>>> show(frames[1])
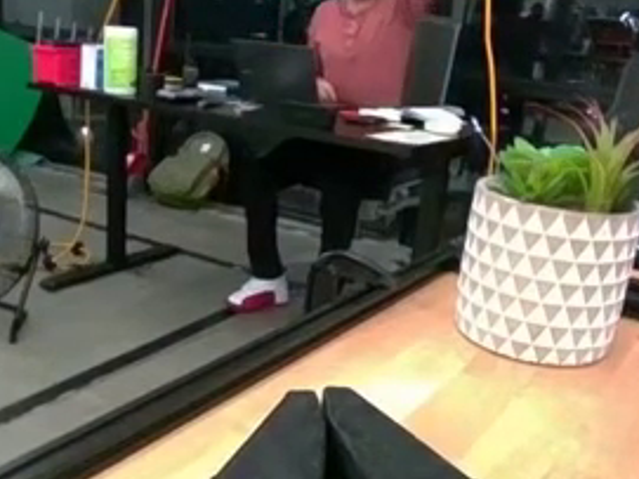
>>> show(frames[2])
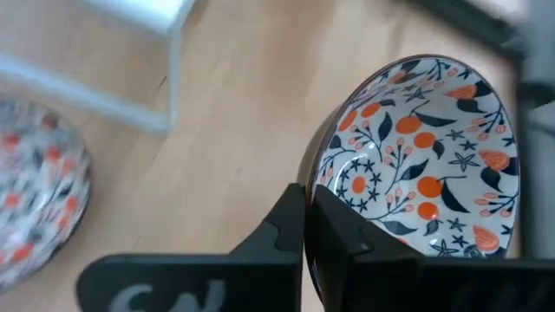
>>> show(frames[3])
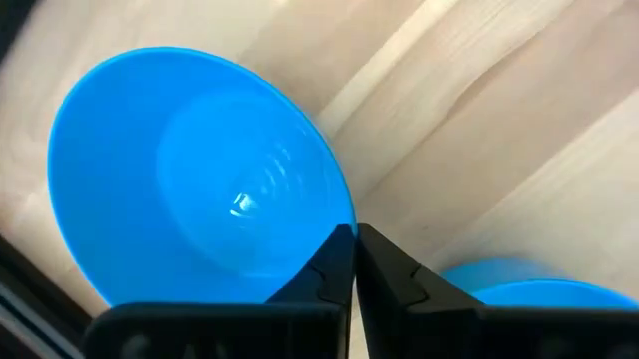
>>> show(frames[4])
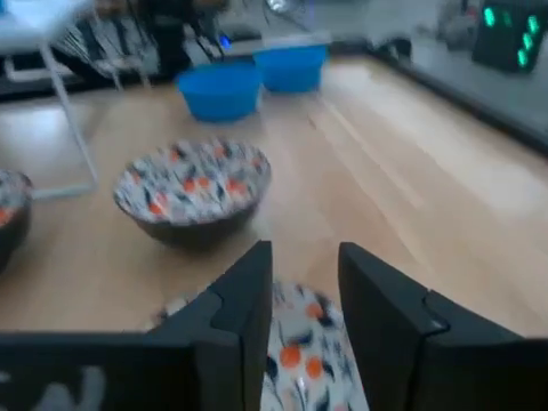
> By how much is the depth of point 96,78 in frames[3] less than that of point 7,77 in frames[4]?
1.9 ft.
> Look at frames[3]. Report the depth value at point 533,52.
0.5 ft.
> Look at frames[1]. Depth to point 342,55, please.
7.9 ft.
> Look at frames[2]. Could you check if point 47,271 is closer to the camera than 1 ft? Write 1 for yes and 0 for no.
1
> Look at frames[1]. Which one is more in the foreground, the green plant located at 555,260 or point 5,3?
The green plant located at 555,260.
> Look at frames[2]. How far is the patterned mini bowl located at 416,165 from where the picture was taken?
0.5 ft.
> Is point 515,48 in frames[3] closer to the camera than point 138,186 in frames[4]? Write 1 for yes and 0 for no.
1
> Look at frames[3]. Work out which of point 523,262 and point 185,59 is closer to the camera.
Point 185,59.
